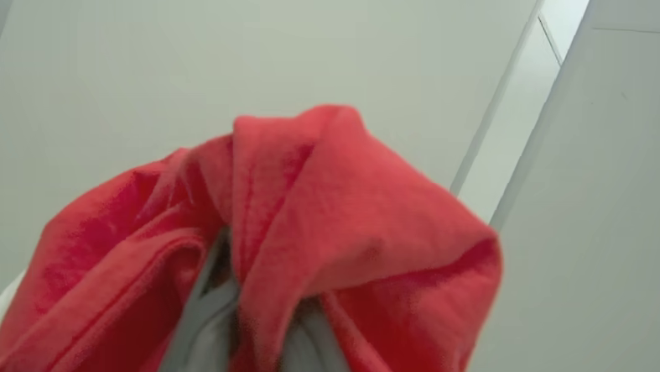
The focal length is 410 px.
(1) Which is at a greater distance from the camera, the surface at [600, 182] or the surface at [101, 175]?
(1) the surface at [600, 182] (2) the surface at [101, 175]
Solution: (1) the surface at [600, 182]
(2) If you measured from the camera, would the surface at [407, 51] or the surface at [256, 74] be closer?
(1) the surface at [407, 51] (2) the surface at [256, 74]
Solution: (2) the surface at [256, 74]
(3) What's the z-distance of the surface at [131, 157] from the camera?
(1) 42.9 in (2) 20.7 in
Solution: (2) 20.7 in
(4) How far away does the surface at [529, 70] sit from the point where this was shot?
(1) 24.9 in (2) 45.5 in
Solution: (2) 45.5 in
(5) Taking depth into account, what's the distance between the surface at [101, 175] and the surface at [256, 74]?
(1) 22.7 in (2) 11.0 in
Solution: (2) 11.0 in
(6) Roughly how far is the surface at [24, 145] from the surface at [131, 157] in the actual scene?
(1) 5.2 in (2) 8.4 in
Solution: (1) 5.2 in
(7) How far from the camera would you say the surface at [24, 145] is?
(1) 28.4 in (2) 16.8 in (3) 47.9 in (4) 9.9 in
Solution: (2) 16.8 in
(8) what is distance between the surface at [407, 51] and the surface at [529, 70]
(1) 25.8 in (2) 16.9 in
Solution: (2) 16.9 in
